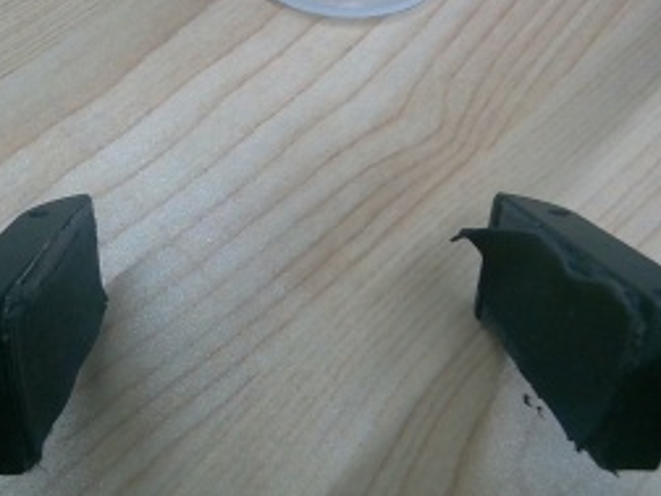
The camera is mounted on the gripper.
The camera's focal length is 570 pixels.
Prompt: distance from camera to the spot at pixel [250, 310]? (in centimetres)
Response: about 10.8 cm

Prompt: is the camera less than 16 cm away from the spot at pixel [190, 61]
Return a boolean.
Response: true

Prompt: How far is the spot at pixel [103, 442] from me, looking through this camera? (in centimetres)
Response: about 9.5 cm

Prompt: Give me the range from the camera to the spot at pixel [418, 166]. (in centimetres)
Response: about 12.6 cm

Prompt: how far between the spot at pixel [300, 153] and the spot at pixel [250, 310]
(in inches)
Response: about 1.4 in

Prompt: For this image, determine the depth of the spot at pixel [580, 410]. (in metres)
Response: about 0.076 m

